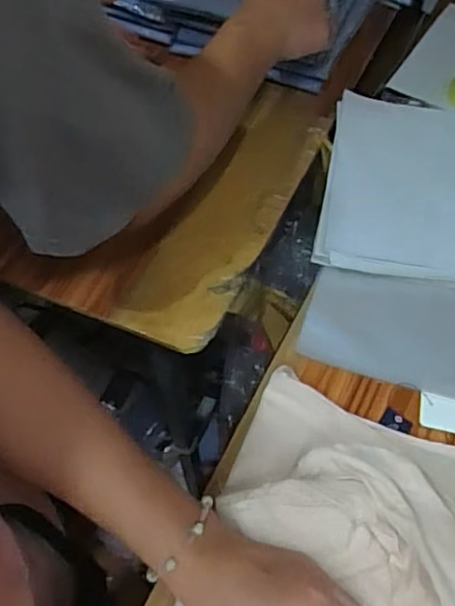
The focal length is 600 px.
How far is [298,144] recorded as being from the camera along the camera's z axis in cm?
69.7

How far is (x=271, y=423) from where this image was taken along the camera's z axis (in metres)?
0.490

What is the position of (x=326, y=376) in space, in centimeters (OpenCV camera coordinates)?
(8.8, 6.5, 52.3)

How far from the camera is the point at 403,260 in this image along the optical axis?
1.929ft

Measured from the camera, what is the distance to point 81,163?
40.8 centimetres

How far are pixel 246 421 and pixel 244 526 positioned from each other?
10.7cm

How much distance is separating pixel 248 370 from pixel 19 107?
43.8 centimetres

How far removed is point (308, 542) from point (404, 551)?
0.072 meters

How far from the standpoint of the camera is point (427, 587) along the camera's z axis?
40.0 centimetres

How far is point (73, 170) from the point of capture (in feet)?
1.340

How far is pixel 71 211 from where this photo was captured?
0.427 meters

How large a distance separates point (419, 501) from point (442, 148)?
423mm

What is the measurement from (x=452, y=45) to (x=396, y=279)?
46.1 cm

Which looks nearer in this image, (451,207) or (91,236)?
(91,236)

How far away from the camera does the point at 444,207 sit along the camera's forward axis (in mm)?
624

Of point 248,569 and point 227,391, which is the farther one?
point 227,391

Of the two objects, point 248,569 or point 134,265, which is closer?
point 248,569

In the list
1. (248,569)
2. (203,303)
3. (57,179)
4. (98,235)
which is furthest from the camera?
(203,303)

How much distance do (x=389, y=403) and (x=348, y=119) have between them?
0.366 meters

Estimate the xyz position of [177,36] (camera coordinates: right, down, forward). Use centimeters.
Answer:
(-6.4, -35.2, 79.9)

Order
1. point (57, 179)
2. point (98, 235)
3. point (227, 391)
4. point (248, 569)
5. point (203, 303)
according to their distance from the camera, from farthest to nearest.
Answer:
point (227, 391) → point (203, 303) → point (98, 235) → point (57, 179) → point (248, 569)

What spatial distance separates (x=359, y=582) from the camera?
41.3cm

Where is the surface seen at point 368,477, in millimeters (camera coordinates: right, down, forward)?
(102, 127, 426)
